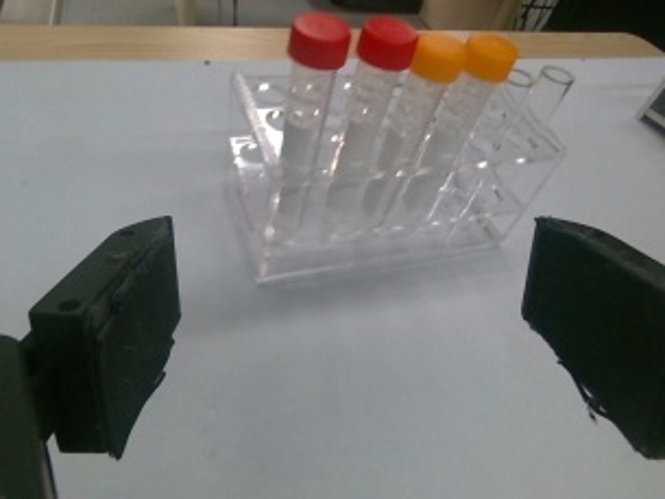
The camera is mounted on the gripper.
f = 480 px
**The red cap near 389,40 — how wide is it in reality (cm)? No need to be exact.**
Approx. 2 cm.

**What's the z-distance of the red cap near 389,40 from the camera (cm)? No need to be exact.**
Approx. 16 cm.

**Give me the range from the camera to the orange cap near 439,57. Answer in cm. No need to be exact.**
Approx. 17 cm.

